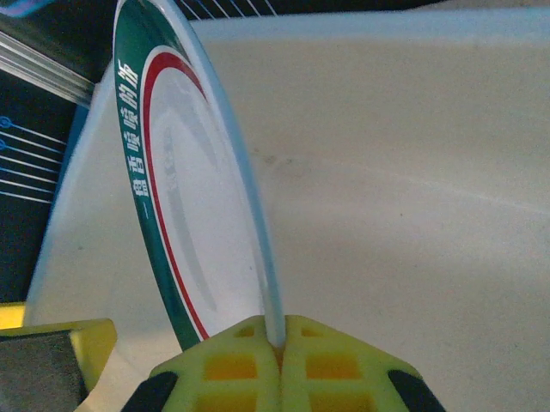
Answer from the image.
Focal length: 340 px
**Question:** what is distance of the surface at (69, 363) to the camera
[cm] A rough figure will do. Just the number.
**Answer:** 17

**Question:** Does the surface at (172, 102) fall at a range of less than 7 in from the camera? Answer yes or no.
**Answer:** yes

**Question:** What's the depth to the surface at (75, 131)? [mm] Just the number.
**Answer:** 599

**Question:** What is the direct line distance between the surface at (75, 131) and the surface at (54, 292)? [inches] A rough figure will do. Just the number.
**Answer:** 11

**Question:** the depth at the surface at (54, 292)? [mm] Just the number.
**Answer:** 513

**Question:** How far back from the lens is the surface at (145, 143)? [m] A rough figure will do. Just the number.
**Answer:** 0.18

